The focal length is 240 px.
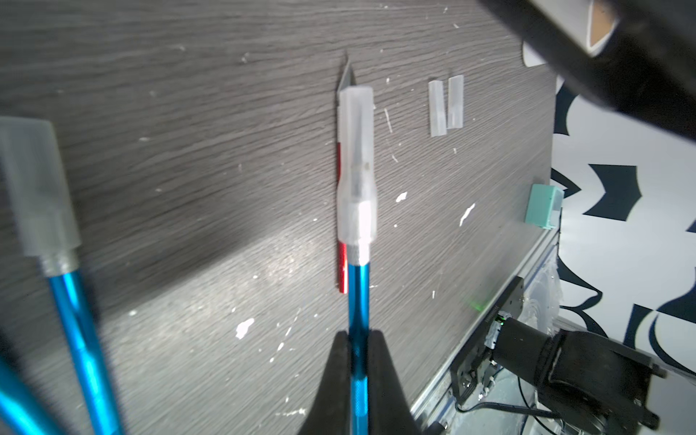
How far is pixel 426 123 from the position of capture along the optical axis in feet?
0.661

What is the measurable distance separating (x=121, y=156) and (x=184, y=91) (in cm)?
3.4

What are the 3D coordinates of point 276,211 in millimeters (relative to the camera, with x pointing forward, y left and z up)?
(134, 42, -1)

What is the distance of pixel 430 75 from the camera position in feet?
0.640

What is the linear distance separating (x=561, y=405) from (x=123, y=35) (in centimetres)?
43.3

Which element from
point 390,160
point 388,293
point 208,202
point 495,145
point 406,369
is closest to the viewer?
point 208,202

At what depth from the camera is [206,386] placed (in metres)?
0.126

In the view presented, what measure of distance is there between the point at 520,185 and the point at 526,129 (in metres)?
0.074

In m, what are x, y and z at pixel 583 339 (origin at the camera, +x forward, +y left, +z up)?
(0.269, -0.255, -0.136)

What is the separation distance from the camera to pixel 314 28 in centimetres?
13.1

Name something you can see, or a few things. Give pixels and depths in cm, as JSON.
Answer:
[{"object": "blue carving knife", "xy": [357, 300], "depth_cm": 7.9}]

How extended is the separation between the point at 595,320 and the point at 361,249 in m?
0.751

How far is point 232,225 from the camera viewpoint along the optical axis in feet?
0.397

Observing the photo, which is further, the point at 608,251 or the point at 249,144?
the point at 608,251

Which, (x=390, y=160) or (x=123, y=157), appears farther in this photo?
(x=390, y=160)

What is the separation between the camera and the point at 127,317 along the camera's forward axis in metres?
0.101

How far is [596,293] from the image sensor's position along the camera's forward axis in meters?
0.525

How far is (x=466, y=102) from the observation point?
233 mm
